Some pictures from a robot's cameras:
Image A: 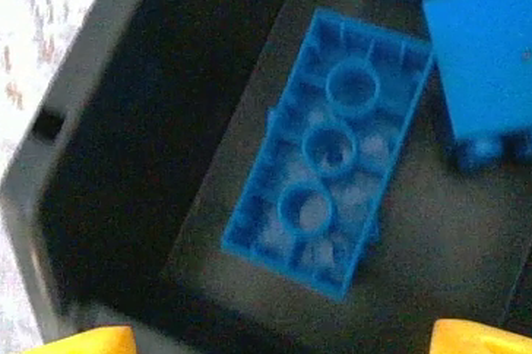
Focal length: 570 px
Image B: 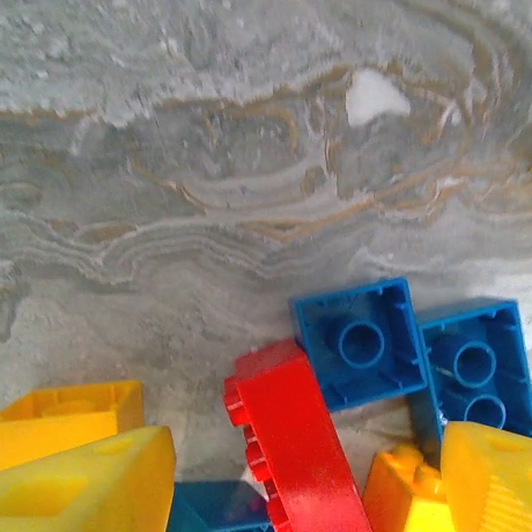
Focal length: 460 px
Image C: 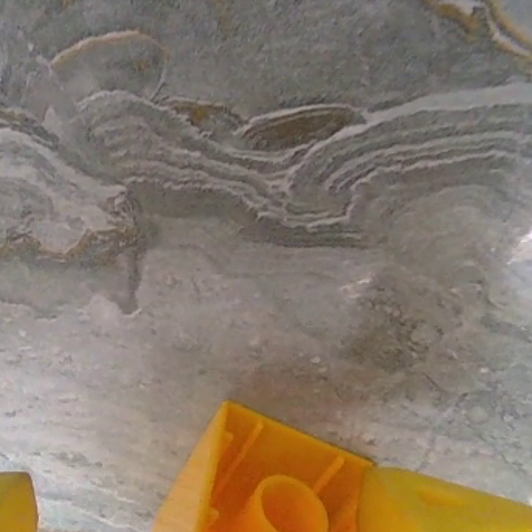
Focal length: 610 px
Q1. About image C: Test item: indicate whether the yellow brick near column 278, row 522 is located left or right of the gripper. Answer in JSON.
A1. {"estimate": "right"}

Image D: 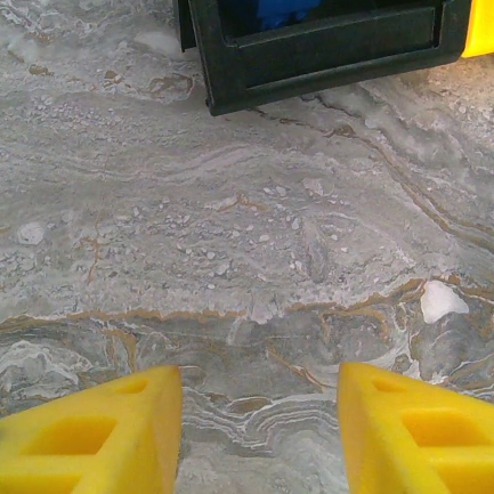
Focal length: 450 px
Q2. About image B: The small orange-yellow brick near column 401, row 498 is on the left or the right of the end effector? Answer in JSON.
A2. {"estimate": "right"}

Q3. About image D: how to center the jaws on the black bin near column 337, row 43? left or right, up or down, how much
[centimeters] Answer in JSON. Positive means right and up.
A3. {"right_cm": 3.4, "up_cm": 5.8}

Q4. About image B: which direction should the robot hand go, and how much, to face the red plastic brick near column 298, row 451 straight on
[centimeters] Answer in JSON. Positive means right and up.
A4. {"right_cm": -0.2, "up_cm": -1.6}

